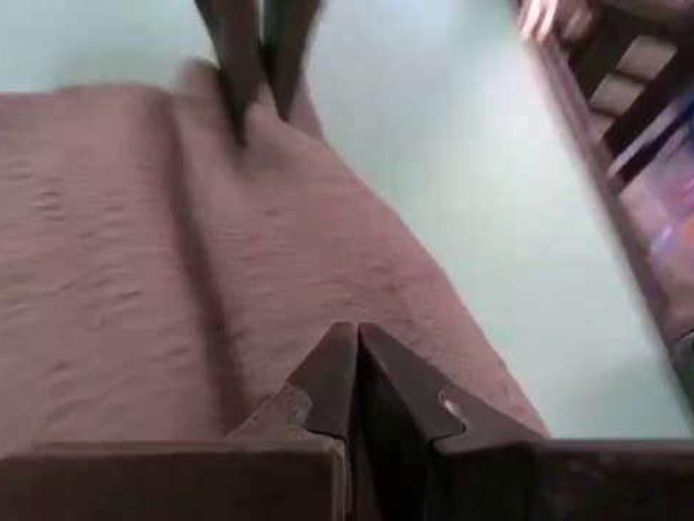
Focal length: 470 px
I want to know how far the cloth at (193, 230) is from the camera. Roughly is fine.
About 14 centimetres.
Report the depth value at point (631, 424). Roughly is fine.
About 16 centimetres.
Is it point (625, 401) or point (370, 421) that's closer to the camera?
Point (370, 421).
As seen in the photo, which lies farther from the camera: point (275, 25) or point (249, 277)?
Point (275, 25).
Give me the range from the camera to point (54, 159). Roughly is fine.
About 15 centimetres.
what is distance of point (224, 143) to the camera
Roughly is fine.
About 17 centimetres.
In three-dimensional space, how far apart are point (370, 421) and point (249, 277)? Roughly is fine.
About 6 centimetres.
